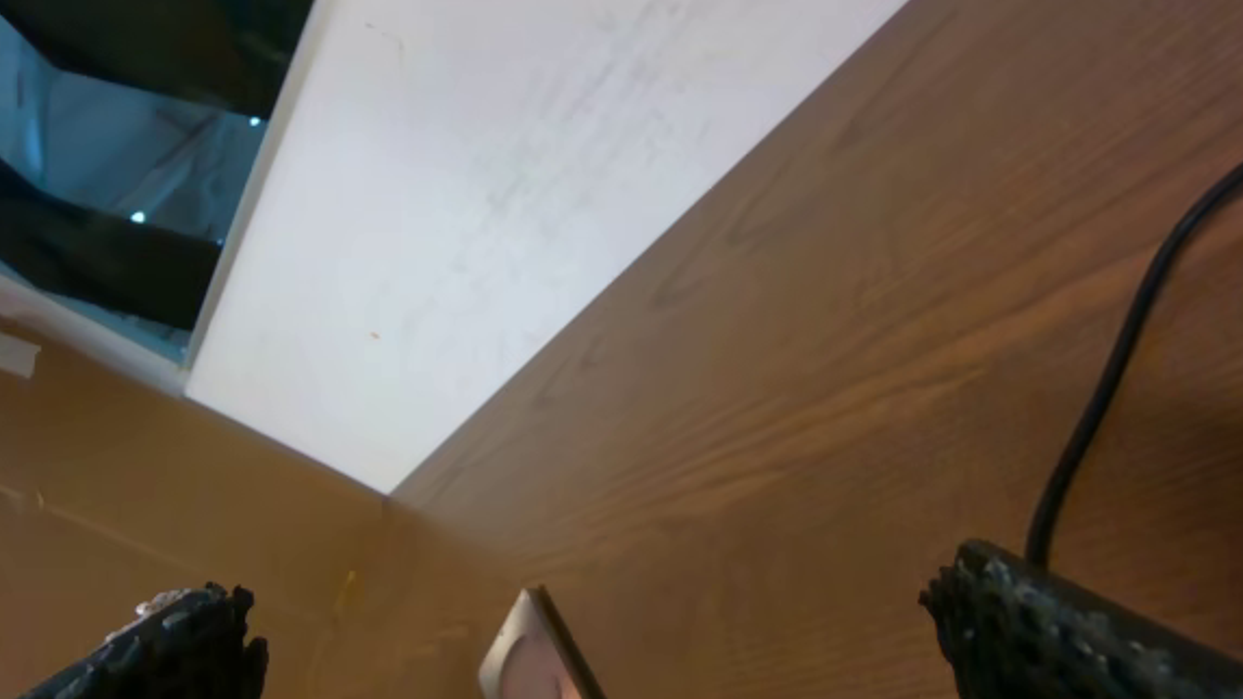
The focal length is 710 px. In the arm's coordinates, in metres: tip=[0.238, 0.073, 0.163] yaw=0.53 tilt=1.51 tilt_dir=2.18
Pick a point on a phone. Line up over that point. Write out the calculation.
Phone: pixel (547, 697)
Going straight down, the gripper lands: below the picture
Error right in the picture: about -0.249 m
Error up in the picture: about 0.198 m
Picture right, in the arm's axes = (cos(yaw), sin(yaw)) = (cos(0.53), sin(0.53)) = (0.863, 0.506)
Picture up, in the arm's axes = (-sin(yaw), cos(yaw)) = (-0.506, 0.863)
Move = error right * picture right + error up * picture up = -0.249 * (0.863, 0.506) + 0.198 * (-0.506, 0.863) = (-0.315, 0.045) m
New position = tip + move = (0.238, 0.073) + (-0.315, 0.045) = (-0.077, 0.118) m
Distance to move = sqrt((-0.315)^2 + 0.045^2) = 0.318 m
Lined up before moving (within 0.02 m)? 0.318 >= 0.02, so no
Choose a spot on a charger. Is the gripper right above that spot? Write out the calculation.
Charger: pixel (1122, 350)
Going straight down, the gripper lands: below the picture
Error right in the picture: about 0.083 m
Error up in the picture: about 0.137 m
Picture right, in the arm's axes = (cos(yaw), sin(yaw)) = (cos(0.53), sin(0.53)) = (0.863, 0.506)
Picture up, in the arm's axes = (-sin(yaw), cos(yaw)) = (-0.506, 0.863)
Move = error right * picture right + error up * picture up = 0.083 * (0.863, 0.506) + 0.137 * (-0.506, 0.863) = (0.002, 0.160) m
New position = tip + move = (0.238, 0.073) + (0.002, 0.160) = (0.240, 0.233) m
Distance to move = sqrt(0.002^2 + 0.160^2) = 0.160 m
Lined up (within 0.02 m)? 0.160 >= 0.02, so no
